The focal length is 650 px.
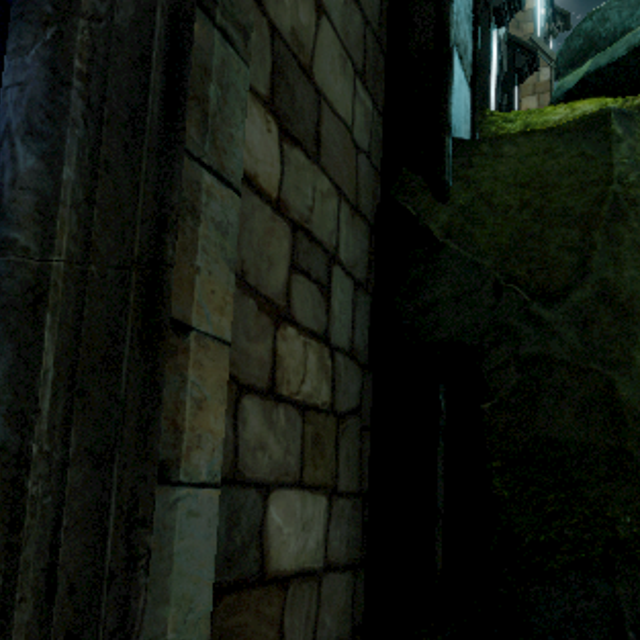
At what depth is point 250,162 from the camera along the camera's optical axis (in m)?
2.30

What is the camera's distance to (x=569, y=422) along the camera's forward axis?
8.31ft

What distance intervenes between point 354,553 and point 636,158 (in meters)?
2.34

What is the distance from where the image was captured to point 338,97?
10.2 ft

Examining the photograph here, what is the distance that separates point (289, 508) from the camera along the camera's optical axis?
7.73ft

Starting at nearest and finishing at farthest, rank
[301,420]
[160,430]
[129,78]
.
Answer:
1. [160,430]
2. [129,78]
3. [301,420]

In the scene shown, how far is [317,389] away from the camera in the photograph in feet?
8.76

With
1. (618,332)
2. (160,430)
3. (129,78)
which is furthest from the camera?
(618,332)

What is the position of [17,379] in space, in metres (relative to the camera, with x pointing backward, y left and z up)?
(-1.52, 0.71, -0.15)

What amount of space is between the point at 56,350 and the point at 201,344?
0.39 meters

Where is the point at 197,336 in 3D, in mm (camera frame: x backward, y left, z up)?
(-1790, 337, -59)

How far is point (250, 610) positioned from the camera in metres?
2.05

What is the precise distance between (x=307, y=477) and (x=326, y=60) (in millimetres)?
1782

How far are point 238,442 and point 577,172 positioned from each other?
2251 mm

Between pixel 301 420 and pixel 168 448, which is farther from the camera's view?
pixel 301 420

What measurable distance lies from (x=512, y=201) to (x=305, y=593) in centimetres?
209

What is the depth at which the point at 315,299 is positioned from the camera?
271 cm

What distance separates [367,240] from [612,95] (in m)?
12.7

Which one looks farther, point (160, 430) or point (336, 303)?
point (336, 303)

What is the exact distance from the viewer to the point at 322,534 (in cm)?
261

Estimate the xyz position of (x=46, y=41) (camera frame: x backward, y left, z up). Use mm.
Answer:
(-1743, 688, 674)

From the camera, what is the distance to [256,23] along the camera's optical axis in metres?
2.44

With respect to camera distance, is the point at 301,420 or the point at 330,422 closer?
the point at 301,420
